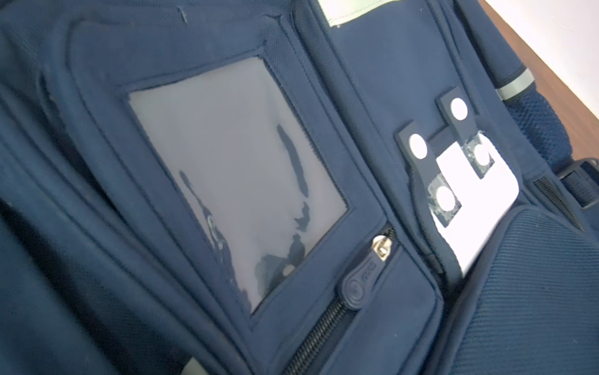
<question>How far away does the surface at x=254, y=12 sit from the point where this was shot (cm)? Answer in a sentence.</question>
<answer>The distance between the lens and the surface at x=254, y=12 is 13.8 centimeters.</answer>
<question>Seen from the camera, which is farther off, the surface at x=129, y=19 or the surface at x=382, y=155? Answer in a sentence.</question>
<answer>From the camera's viewpoint, the farther of the surface at x=129, y=19 and the surface at x=382, y=155 is the surface at x=382, y=155.</answer>
<question>quick q: the surface at x=367, y=289 under 7 centimeters from the cam? Answer yes or no.</question>
<answer>No</answer>
<question>Work out whether the surface at x=439, y=227 or the surface at x=129, y=56 is the more distant one. Answer in a sentence.</question>
<answer>Of the surface at x=439, y=227 and the surface at x=129, y=56, the camera is farther from the surface at x=439, y=227.</answer>
<question>Camera distance of the surface at x=573, y=2 (cm)? Answer in a sentence.</question>
<answer>The photo places the surface at x=573, y=2 at a depth of 38.7 centimeters.</answer>
<question>Estimate the true distance between the surface at x=129, y=56 and the surface at x=382, y=155. I need it in cm. Answer in a sentence.</question>
<answer>The surface at x=129, y=56 and the surface at x=382, y=155 sit about 11.6 centimeters from each other.</answer>
<question>Distance between the surface at x=573, y=2 and the surface at x=129, y=19 please
I need it in cm. Answer in a sentence.</question>
<answer>Between the surface at x=573, y=2 and the surface at x=129, y=19, the distance is 47.1 centimeters.</answer>
